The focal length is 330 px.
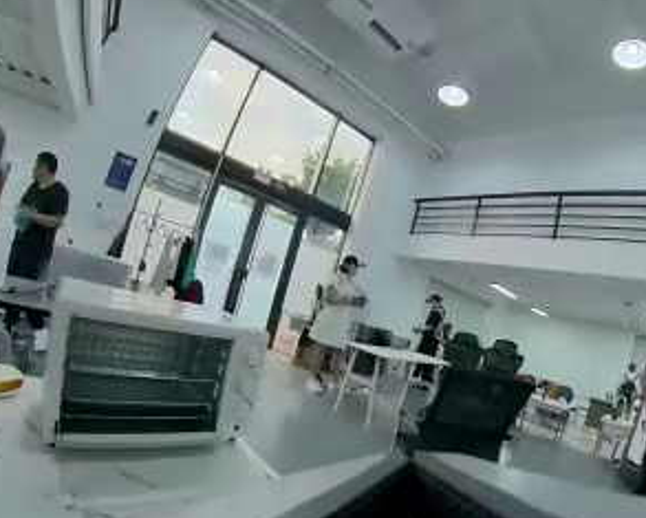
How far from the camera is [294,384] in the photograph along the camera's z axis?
12.833 ft

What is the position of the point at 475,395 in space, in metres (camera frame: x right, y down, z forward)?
(0.694, 0.645, 1.368)

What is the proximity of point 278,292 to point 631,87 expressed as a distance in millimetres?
6147

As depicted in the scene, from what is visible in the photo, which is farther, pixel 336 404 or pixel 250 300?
pixel 250 300

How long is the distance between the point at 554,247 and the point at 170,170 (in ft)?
18.046

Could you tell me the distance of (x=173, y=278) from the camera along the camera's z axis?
14.137 ft

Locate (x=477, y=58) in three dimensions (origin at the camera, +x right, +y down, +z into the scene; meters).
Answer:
(2.144, -3.081, 4.271)

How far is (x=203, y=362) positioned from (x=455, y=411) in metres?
1.182

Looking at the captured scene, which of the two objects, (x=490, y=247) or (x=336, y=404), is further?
(x=490, y=247)

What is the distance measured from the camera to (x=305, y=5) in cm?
455.7

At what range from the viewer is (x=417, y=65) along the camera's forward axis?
4900 mm

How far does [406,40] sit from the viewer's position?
4186 mm

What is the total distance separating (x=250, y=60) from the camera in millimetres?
5013

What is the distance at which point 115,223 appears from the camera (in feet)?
13.349

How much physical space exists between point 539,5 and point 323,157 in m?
4.002

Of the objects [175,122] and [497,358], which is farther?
[175,122]

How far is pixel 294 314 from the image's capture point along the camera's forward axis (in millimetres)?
5346
